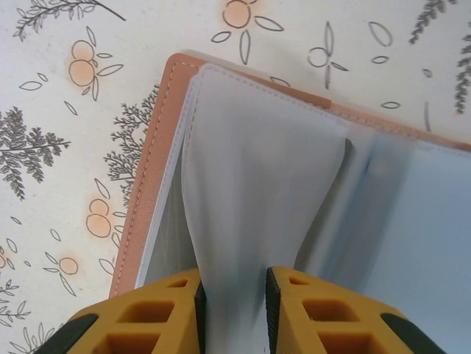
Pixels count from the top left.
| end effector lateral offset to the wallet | 5 cm right |
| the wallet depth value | 10 cm |
